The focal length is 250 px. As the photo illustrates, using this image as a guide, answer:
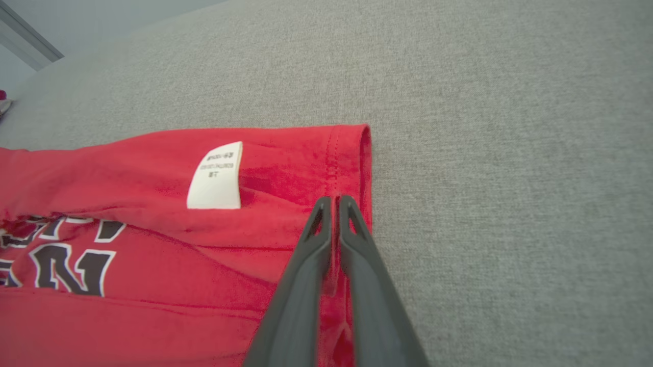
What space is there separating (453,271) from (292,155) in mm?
93

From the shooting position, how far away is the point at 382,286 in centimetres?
6.5

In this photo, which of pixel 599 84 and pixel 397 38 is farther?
pixel 397 38

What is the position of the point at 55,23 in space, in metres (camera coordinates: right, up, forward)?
(-0.868, 0.513, 0.754)

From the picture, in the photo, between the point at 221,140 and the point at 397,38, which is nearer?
the point at 221,140

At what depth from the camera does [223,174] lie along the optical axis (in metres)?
0.120

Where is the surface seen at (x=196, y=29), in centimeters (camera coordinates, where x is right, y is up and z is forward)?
(-15.1, 17.9, 29.2)

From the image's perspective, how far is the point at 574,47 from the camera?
0.150m

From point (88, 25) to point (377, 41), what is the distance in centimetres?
104.4

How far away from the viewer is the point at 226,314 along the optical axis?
0.118 metres

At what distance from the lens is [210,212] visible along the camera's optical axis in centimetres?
12.3

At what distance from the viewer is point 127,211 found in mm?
141

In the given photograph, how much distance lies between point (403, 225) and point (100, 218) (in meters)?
0.181

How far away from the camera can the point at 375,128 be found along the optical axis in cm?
15.3

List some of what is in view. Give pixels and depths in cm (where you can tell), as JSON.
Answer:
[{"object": "folded red hem", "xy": [334, 199]}, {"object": "white label", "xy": [215, 176], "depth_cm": 12.0}]

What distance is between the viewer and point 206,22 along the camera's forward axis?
298 millimetres

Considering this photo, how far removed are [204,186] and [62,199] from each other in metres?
0.119

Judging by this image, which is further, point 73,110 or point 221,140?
point 73,110
